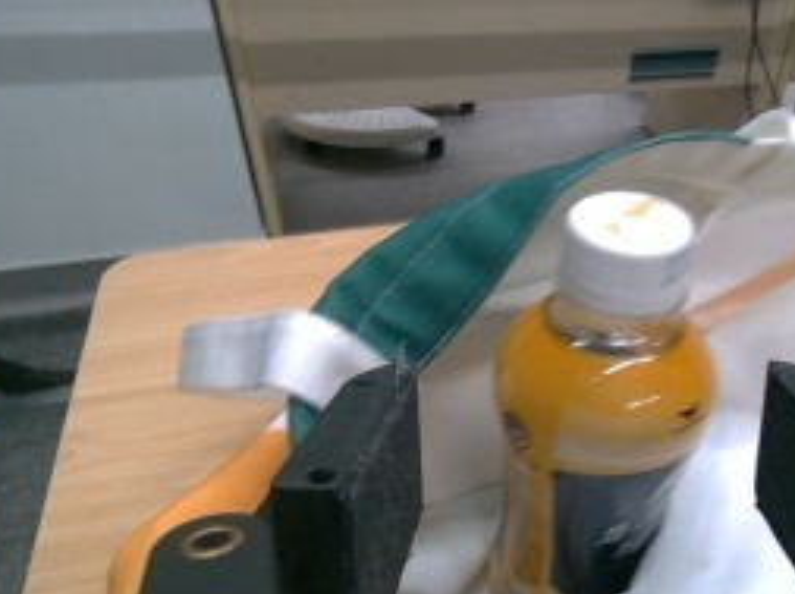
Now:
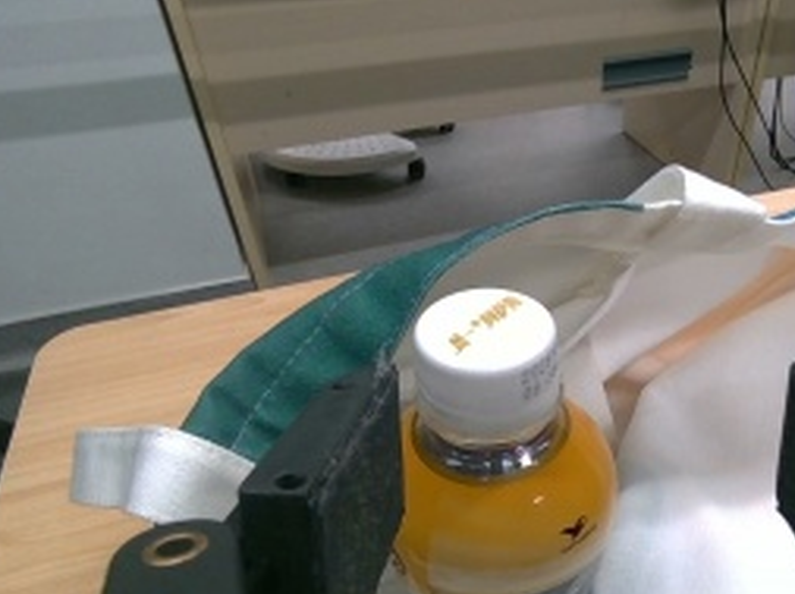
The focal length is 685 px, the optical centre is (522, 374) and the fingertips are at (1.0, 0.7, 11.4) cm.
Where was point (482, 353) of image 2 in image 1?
[631, 240]
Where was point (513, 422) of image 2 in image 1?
[649, 307]
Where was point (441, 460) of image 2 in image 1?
[576, 341]
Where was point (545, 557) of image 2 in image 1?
[659, 437]
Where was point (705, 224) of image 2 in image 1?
out of view
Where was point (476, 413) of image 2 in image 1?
[620, 292]
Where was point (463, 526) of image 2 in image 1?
[592, 399]
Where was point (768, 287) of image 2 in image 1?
out of view
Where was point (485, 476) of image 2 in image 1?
[615, 356]
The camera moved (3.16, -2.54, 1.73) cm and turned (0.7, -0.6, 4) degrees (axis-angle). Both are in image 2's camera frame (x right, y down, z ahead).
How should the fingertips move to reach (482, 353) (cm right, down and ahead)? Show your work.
In image 1: (631, 240)
Lens distortion: small
Corrected for the turn = (631, 240) rotated by (-0.7, 0.6, -4) degrees = (629, 241)
Parallax in x = 629 − 482 = 147 px
Pixels from centre = 629 − 522 = 107 px
Depth = (focal length × move right − pixels from centre × move ahead) / parallax = (685 × 3.16 − 107 × 1.73) / 147 = (2164.6 − 185.11) / 147 = 1979.49 / 147 = 13.5 cm
Right of the camera = (x − centre x) × depth / focal length = (482 − 522) × 13.5 / 685 = -0.8 cm
Down from the camera = (y − centre y) × depth / focal length = (353 − 374) × 13.5 / 685 = -0.4 cm
Offset = (right, down, depth) − fingertips = (-0.8, -0.4, 13.5) − (1.0, 0.7, 11.4) = (-1.8, -1.1, 2.1) cm
Would closing now pinch that exact spot? no
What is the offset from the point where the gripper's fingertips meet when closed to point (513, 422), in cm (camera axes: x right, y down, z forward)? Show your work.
In image 1: (649, 307)
Lens distortion: small
Corrected for the turn = (649, 307) rotated by (-0.7, 0.6, -4) degrees = (652, 306)
Parallax in x = 652 − 513 = 139 px
Pixels from centre = 652 − 522 = 130 px
Depth = (focal length × move right − pixels from centre × move ahead) / parallax = (685 × 3.16 − 130 × 1.73) / 139 = (2164.6 − 224.9) / 139 = 1939.7 / 139 = 14.0 cm
Right of the camera = (x − centre x) × depth / focal length = (513 − 522) × 14.0 / 685 = -0.2 cm
Down from the camera = (y − centre y) × depth / focal length = (422 − 374) × 14.0 / 685 = 1.0 cm
Offset = (right, down, depth) − fingertips = (-0.2, 1.0, 14.0) − (1.0, 0.7, 11.4) = (-1.2, 0.3, 2.6) cm
Would closing now pinch that exact spot? no
